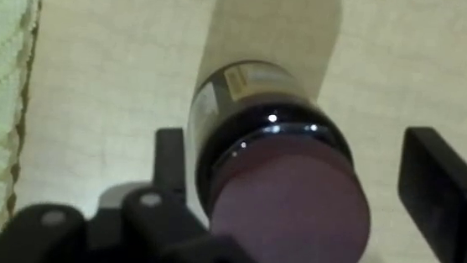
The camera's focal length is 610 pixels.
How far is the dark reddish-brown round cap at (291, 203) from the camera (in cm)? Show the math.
True size ≈ 3.9 cm
Opposite edges: (233, 157), (359, 258)
Size in the image = √((359 - 233)² + (258 - 157)²) = 161 px
Depth = focal length · true size / size in the image = 610 · 3.9 / 161 = 14.8 cm
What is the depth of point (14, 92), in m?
0.213
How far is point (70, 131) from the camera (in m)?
0.241
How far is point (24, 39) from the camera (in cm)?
21.8
